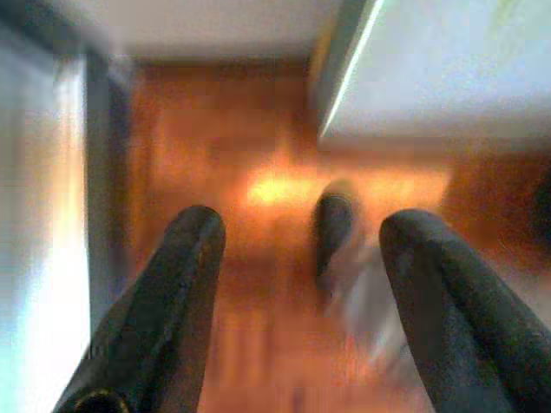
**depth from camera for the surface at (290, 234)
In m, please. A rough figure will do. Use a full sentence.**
The depth of the surface at (290, 234) is 0.65 m.

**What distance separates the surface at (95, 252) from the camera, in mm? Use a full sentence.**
The distance from the camera to the surface at (95, 252) is 609 mm.

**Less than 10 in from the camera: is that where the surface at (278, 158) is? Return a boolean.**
False

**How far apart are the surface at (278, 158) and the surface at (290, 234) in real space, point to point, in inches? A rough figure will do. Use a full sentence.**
As the crow flies, the surface at (278, 158) to the surface at (290, 234) is 6 in.

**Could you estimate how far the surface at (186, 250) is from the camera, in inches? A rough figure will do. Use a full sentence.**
The z-distance from the camera to the surface at (186, 250) is 3 in.

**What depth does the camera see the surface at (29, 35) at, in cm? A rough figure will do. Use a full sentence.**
Relative to the camera, the surface at (29, 35) sits at a depth of 49 cm.

